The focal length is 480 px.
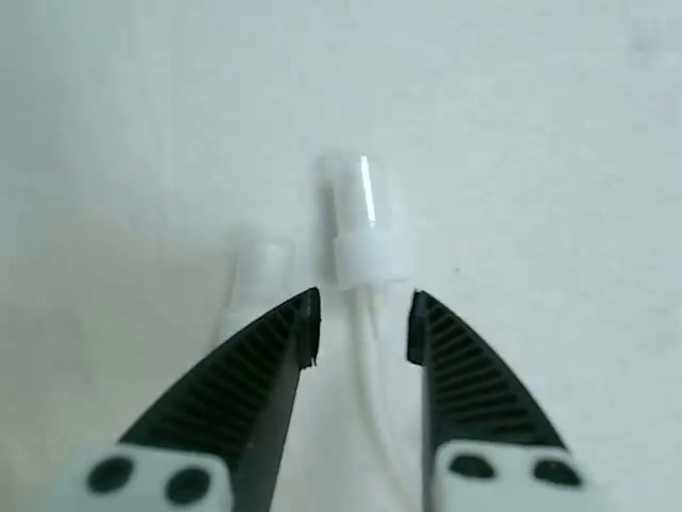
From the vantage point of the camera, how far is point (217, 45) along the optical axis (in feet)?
0.594

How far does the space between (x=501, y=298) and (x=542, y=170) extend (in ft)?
0.169

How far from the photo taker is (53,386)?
16.4 centimetres

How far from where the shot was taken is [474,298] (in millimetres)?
177

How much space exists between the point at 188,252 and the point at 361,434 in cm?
8.8

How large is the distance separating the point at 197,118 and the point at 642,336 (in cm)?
18.2

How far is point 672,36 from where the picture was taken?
7.60 inches

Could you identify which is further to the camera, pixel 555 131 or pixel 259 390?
pixel 555 131

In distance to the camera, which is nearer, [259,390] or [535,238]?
[259,390]

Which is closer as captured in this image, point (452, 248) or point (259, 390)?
point (259, 390)

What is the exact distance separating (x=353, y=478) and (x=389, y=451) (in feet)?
0.050

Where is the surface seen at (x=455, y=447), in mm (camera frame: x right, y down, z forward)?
(20, 33, 80)

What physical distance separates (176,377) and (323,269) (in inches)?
2.47

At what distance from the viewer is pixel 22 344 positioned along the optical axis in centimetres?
16.5

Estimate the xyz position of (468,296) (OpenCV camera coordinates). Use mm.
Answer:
(49, 17, 177)

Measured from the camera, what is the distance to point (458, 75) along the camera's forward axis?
18.6 cm

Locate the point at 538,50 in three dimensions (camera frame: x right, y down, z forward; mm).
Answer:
(79, -77, 189)

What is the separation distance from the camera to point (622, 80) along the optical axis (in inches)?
7.46

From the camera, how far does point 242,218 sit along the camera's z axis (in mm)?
174

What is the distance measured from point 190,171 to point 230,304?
51 mm

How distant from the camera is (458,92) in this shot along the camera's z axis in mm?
185
